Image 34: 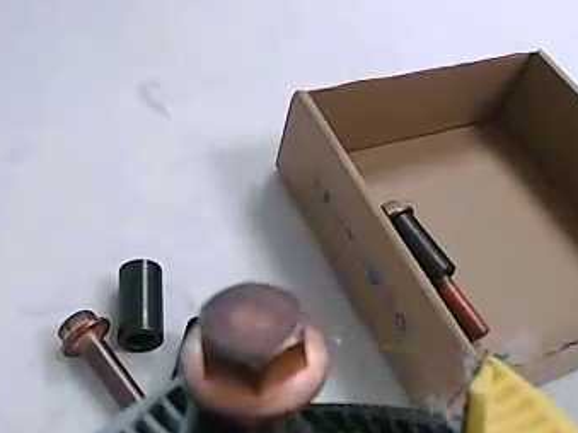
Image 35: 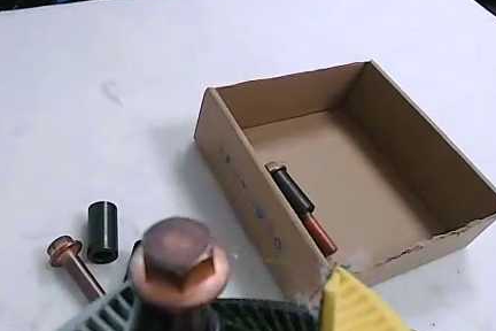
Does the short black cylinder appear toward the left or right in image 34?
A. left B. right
A
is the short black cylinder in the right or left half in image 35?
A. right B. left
B
